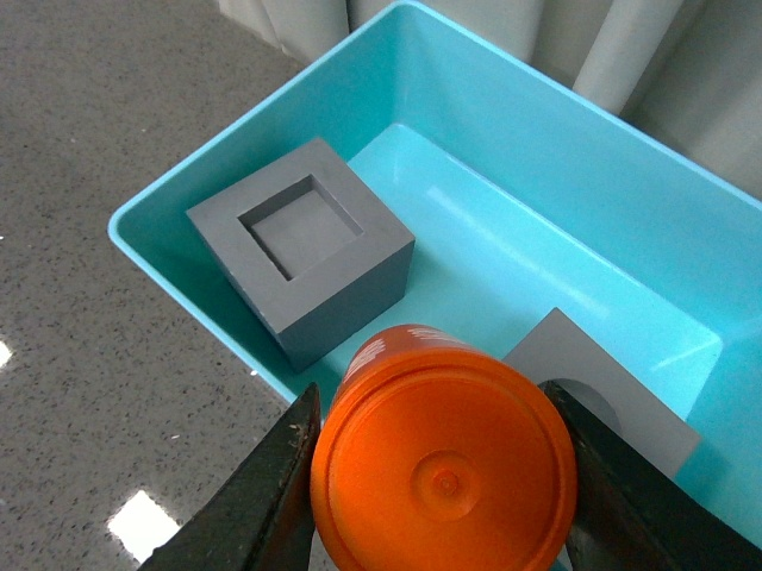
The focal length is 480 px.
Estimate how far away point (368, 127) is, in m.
0.37
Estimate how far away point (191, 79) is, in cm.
41.1
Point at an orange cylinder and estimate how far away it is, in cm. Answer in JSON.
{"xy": [445, 469], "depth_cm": 7.8}
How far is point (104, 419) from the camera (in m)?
0.29
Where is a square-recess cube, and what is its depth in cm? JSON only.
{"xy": [313, 250], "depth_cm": 26.6}
